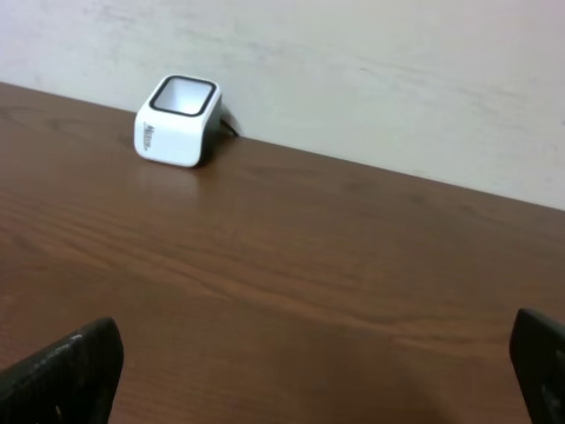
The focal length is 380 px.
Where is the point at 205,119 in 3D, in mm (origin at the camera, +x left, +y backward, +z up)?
(97, -496, 118)

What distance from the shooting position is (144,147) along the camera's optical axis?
50.8 cm

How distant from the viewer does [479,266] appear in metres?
0.418

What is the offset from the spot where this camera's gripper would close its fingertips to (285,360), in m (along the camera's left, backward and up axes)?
(0.004, -0.189, -0.076)

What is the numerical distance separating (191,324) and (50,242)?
163 mm

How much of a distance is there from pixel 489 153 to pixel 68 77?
2.253 feet

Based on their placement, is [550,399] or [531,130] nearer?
[550,399]

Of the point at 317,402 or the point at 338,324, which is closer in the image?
the point at 317,402

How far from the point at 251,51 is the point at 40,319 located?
0.441 metres

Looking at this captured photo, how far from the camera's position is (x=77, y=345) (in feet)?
0.270

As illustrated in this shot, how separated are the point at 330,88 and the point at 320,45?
0.062 meters

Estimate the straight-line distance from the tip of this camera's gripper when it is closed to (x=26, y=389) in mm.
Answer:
57

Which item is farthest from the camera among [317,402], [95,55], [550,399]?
[95,55]

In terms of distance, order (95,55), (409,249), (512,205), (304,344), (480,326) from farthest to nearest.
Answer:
1. (95,55)
2. (512,205)
3. (409,249)
4. (480,326)
5. (304,344)

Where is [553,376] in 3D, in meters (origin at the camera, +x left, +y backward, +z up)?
(-0.057, -0.076, -0.035)

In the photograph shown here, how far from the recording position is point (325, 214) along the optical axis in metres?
0.465

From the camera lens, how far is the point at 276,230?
0.424 metres

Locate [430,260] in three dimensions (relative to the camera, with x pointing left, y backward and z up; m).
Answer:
(-0.166, -0.416, -0.055)

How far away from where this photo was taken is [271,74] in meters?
0.577

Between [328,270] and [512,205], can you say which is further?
[512,205]

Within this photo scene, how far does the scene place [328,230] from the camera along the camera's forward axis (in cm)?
43.8

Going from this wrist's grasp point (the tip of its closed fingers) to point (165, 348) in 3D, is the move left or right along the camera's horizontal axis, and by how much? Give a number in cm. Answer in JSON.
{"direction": "left", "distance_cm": 9.0}

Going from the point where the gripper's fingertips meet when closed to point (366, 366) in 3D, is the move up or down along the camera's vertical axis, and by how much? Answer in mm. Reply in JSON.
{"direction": "down", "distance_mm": 84}

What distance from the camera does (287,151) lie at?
614 millimetres

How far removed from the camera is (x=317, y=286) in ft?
1.169

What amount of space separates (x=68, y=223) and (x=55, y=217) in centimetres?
1.6

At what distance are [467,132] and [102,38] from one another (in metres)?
0.577
